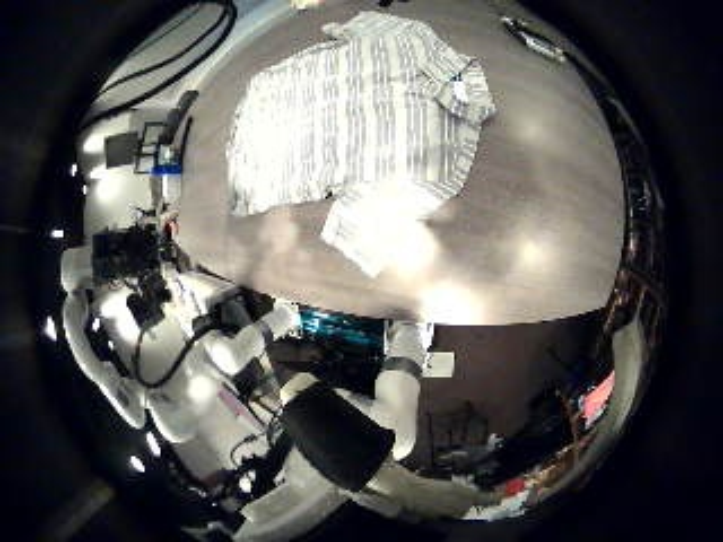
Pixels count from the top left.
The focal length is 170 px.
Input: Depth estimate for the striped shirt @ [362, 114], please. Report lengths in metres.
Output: It's roughly 0.268 m from the lens.
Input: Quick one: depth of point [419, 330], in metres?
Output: 0.439 m or so.
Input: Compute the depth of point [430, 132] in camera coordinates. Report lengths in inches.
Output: Close to 9.4 in.
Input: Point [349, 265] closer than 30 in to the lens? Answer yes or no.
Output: yes
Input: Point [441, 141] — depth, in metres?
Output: The camera is 0.239 m from point [441, 141].
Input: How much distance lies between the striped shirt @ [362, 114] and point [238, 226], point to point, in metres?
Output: About 0.507 m, straight-line.
